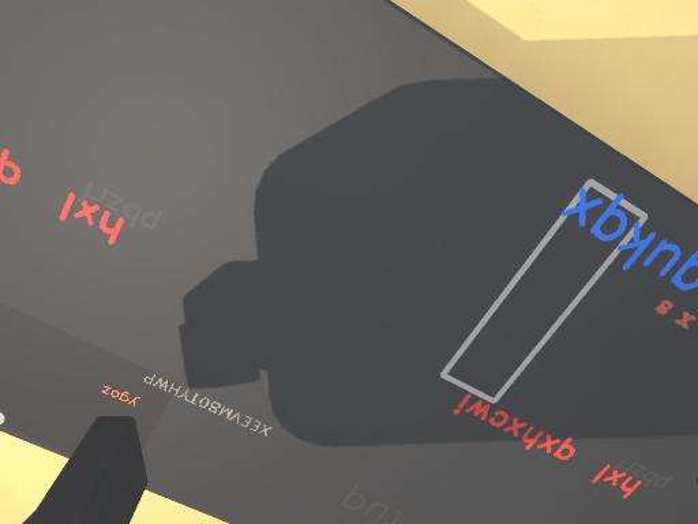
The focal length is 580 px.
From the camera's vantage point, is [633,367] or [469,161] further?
[633,367]

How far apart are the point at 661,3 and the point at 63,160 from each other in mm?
138

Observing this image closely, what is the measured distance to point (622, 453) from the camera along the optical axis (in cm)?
14.9

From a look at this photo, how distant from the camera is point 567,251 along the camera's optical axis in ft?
0.42

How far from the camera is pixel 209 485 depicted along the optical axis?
15.0cm

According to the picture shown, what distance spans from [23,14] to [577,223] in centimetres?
11.7

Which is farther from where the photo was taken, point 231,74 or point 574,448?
point 574,448

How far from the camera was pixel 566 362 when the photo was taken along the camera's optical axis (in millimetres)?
138

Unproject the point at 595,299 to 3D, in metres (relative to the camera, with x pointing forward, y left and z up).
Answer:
(0.132, -0.056, -0.009)

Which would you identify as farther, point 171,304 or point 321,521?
point 321,521

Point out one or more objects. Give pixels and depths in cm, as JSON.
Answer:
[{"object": "box", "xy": [336, 270], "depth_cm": 12.8}]

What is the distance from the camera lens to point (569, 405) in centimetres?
14.3

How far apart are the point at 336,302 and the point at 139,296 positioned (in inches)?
1.73

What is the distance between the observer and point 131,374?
5.38 inches

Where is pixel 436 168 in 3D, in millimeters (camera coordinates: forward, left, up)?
(119, -18, 19)

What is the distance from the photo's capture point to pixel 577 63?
14.0 centimetres

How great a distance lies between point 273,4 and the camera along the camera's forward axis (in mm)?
107

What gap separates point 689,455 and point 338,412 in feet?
0.30
